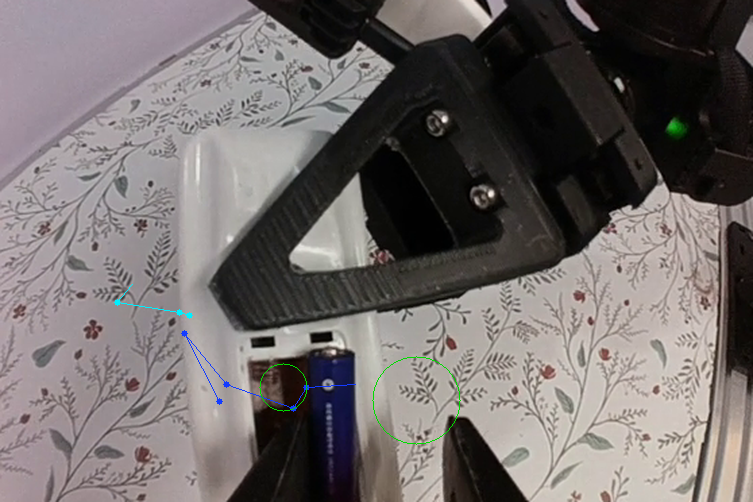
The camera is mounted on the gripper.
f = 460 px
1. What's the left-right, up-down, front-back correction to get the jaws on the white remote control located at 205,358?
Left 37 millimetres, up 18 millimetres, forward 7 millimetres.
